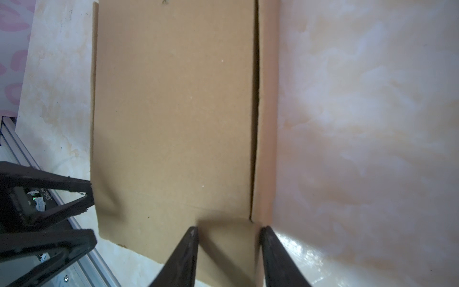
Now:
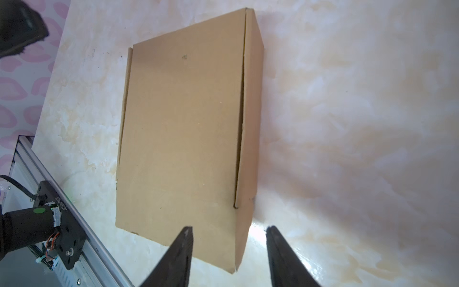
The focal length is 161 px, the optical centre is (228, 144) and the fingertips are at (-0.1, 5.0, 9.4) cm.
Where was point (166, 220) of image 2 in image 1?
[157, 232]
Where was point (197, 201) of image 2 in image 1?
[193, 207]
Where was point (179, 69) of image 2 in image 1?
[160, 20]
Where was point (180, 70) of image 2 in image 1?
[161, 20]
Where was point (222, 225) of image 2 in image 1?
[233, 244]
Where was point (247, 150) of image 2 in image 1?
[266, 134]
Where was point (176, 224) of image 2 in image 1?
[171, 238]
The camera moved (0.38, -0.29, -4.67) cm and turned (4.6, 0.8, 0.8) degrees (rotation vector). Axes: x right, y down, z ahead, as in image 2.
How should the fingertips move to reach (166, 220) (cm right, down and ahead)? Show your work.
Same point in image 1: (157, 232)
Lens distortion: small
With the camera's turn undone = (157, 232) rotated by (-4.6, -0.8, -0.8) degrees = (152, 251)
Parallax in y = 251 - 220 = 31 px
Pixels from centre = 251 - 144 = 107 px
Depth = (focal length * move down - pixels from centre * move ahead) / parallax = (161 * (-0.29) - 107 * (-4.67)) / 31 = (-46.69 - (-499.69)) / 31 = 453 / 31 = 14.6 cm
Right of the camera ~ -5.6 cm
Down from the camera ~ 6.5 cm
Offset = (right, down, depth) - fingertips = (-5.6, 6.5, 14.6) - (-0.1, 5.0, 9.4) = (-5.5, 1.5, 5.2) cm
Would closing now pinch that exact spot? no
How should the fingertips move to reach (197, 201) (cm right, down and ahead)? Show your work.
Same point in image 1: (193, 207)
Lens distortion: small
With the camera's turn undone = (193, 207) rotated by (-4.6, -0.8, -0.8) degrees = (190, 223)
Parallax in y = 223 - 201 = 22 px
Pixels from centre = 223 - 144 = 79 px
Depth = (focal length * move down - pixels from centre * move ahead) / parallax = (161 * (-0.29) - 79 * (-4.67)) / 22 = (-46.69 - (-368.93)) / 22 = 322.24 / 22 = 14.6 cm
Right of the camera ~ -2.8 cm
Down from the camera ~ 4.9 cm
Offset = (right, down, depth) - fingertips = (-2.8, 4.9, 14.6) - (-0.1, 5.0, 9.4) = (-2.7, -0.1, 5.2) cm
Would closing now pinch that exact spot? no
